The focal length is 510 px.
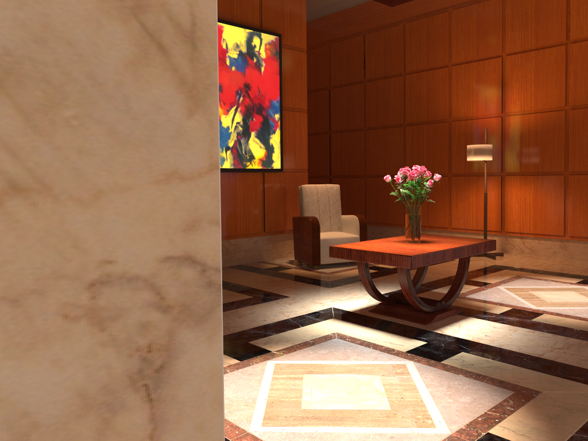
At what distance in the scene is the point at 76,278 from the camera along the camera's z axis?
9.3 inches

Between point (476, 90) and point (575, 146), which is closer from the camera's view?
point (575, 146)

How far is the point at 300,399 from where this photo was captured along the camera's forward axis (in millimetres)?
2391

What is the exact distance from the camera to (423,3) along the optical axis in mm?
7741

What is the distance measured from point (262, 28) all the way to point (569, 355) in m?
4.95

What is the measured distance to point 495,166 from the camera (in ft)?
22.9

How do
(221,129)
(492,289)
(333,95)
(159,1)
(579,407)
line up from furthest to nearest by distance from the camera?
(333,95)
(221,129)
(492,289)
(579,407)
(159,1)

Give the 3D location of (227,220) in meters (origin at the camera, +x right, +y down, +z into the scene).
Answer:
(-0.78, 0.24, 6.02)

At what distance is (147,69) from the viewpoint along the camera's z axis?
26cm

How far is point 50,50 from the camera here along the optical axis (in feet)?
0.74

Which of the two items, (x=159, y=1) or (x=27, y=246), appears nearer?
(x=27, y=246)

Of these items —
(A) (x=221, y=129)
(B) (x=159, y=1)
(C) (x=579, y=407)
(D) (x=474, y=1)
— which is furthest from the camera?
(D) (x=474, y=1)

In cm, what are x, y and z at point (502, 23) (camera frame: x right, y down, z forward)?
(281, -237, 684)

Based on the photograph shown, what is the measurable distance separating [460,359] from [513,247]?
4479 millimetres

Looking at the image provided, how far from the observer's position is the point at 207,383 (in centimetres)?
29

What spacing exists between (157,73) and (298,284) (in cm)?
482

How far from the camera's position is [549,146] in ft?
21.1

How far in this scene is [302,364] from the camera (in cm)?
284

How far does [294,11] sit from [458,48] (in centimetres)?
246

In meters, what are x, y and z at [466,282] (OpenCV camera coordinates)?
(1.69, 0.81, 4.99)

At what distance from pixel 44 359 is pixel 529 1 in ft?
24.7

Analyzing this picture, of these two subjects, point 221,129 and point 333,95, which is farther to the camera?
point 333,95

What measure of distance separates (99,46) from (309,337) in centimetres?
323
